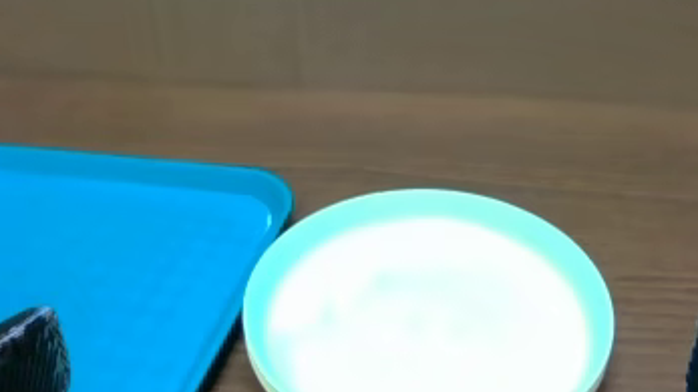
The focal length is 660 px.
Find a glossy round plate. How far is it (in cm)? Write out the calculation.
Position in the image: (427, 316)
Endpoints: (246, 308), (613, 339)
Apparent span = sqrt((613 - 246)^2 + (339 - 308)^2) = 368 px
Physical span ≈ 17.7 cm
Distance from the camera = focal length * physical span / apparent span = 660 * 17.7 / 368 = 31.7 cm
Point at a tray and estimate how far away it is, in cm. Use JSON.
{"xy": [123, 240], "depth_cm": 42.4}
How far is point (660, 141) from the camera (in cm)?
53.9
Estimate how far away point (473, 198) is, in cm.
40.8
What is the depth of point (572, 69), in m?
0.607
